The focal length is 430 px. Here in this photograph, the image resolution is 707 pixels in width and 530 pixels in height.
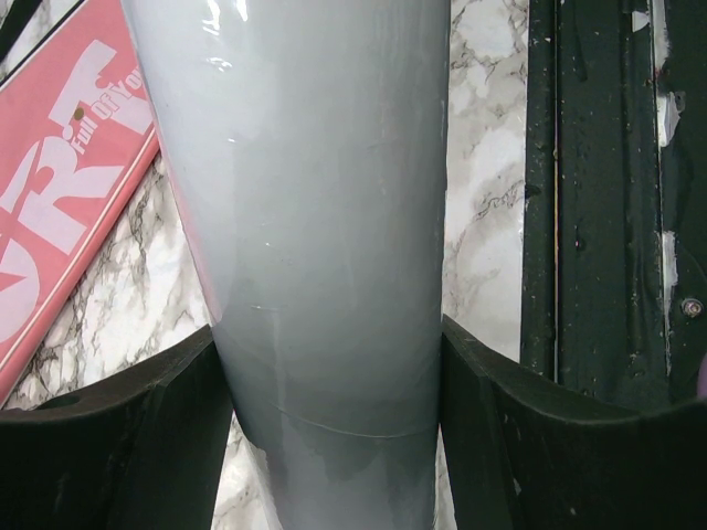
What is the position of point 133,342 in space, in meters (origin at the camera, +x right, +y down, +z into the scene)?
(-0.178, 0.058, 0.343)

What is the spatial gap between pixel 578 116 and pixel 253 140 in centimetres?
30.4

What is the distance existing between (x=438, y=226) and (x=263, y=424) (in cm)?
6.3

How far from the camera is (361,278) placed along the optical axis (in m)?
0.085

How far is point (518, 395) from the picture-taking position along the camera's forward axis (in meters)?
0.078

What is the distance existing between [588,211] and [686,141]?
3.01 inches

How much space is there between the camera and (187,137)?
0.075 m

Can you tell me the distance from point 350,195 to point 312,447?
0.205ft

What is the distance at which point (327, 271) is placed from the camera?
0.082 meters

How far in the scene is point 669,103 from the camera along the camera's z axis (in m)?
0.290

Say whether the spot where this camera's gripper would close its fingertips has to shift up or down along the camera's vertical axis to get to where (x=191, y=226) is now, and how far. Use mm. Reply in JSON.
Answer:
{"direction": "up", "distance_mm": 27}

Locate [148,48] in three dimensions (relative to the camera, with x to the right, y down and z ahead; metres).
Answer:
(-0.035, -0.037, 0.072)

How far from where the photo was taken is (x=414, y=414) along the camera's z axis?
108 millimetres

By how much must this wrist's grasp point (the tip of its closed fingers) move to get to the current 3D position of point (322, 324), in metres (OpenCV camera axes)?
(-0.001, -0.008, -0.062)

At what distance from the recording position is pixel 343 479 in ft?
0.355

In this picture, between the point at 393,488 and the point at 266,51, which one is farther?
the point at 393,488

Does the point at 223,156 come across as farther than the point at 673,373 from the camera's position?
No

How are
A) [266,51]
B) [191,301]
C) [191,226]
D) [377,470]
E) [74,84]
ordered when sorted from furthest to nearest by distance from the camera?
[74,84] → [191,301] → [377,470] → [191,226] → [266,51]

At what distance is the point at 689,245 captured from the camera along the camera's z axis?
27.3 cm

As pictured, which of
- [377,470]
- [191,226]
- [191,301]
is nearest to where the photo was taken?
[191,226]

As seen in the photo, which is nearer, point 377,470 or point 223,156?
point 223,156

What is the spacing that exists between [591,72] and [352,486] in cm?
32.7

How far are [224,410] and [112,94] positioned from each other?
1.171 ft

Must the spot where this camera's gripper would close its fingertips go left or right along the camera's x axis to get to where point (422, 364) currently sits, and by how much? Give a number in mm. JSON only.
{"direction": "right", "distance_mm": 22}

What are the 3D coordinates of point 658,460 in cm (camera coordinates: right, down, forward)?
(3.0, 1.9, 4.2)

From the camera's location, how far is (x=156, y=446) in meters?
0.083

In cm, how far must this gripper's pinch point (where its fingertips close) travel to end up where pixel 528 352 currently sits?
18.7
